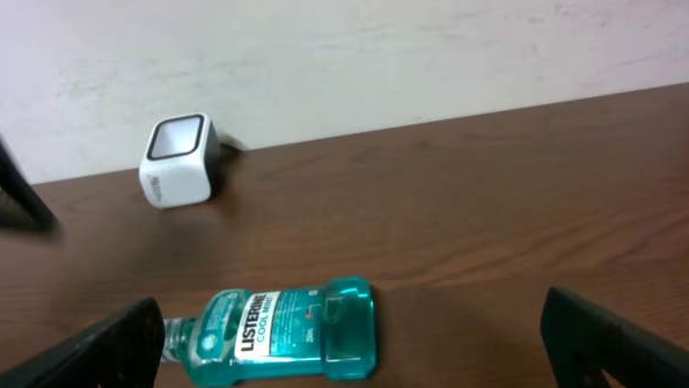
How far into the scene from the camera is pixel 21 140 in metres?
0.611

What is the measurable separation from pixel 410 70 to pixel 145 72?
39.2 cm

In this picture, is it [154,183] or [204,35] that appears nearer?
[154,183]

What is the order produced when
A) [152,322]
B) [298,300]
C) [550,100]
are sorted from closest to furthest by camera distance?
1. [152,322]
2. [298,300]
3. [550,100]

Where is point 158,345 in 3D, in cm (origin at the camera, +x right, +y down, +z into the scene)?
(-4.5, 3.7, 9.1)

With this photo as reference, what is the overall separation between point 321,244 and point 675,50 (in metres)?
0.577

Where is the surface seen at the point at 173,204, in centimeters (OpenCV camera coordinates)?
(-22.6, 1.4, 49.4)

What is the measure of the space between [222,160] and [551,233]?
1.550 feet

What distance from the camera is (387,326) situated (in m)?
0.289

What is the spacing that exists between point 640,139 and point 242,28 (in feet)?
1.748

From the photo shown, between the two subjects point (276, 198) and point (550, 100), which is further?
point (550, 100)

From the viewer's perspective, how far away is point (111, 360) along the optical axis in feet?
0.242

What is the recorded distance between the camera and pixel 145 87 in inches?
22.16

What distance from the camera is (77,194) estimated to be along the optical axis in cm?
58.6

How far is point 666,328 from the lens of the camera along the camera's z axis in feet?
0.817

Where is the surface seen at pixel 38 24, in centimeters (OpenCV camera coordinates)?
(-42.8, -23.7, 51.8)

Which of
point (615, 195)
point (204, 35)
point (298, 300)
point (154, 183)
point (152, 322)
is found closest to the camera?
point (152, 322)

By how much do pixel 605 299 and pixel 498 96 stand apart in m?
0.371

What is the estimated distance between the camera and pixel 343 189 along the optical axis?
467 millimetres

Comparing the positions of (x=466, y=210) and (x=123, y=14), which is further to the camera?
(x=123, y=14)

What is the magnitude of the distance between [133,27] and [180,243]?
323mm

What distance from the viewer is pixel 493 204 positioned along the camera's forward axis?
393 millimetres

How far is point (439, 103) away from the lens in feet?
1.880
